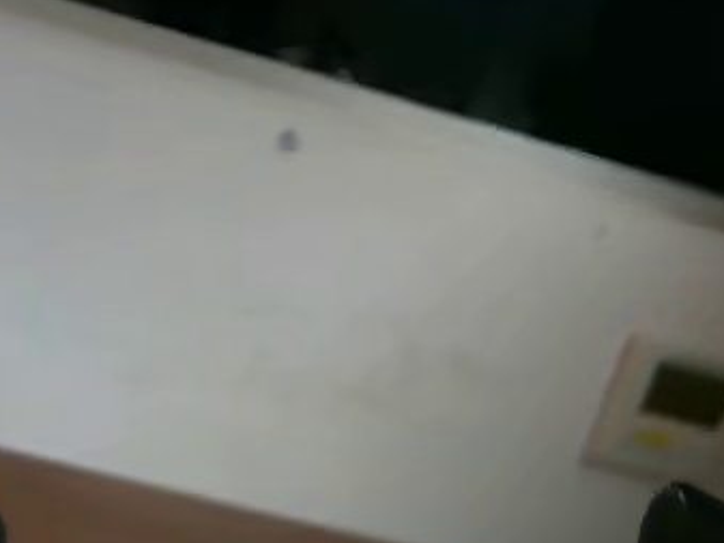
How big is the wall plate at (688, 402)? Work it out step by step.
True size: about 12.9 cm
Edge pixels: (654, 479), (689, 352)
Size in the image = sqrt((689 - 654)^2 + (479 - 352)^2) = 132 px
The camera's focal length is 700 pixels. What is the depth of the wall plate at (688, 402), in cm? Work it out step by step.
Depth = focal length * true size / size in the image = 700 * 12.9 / 132 = 68.4 cm
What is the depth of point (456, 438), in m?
0.649
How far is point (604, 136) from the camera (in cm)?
57.2
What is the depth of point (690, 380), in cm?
64.5
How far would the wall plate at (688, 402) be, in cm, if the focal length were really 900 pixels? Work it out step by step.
Depth = focal length * true size / size in the image = 900 * 12.9 / 132 = 88.0 cm
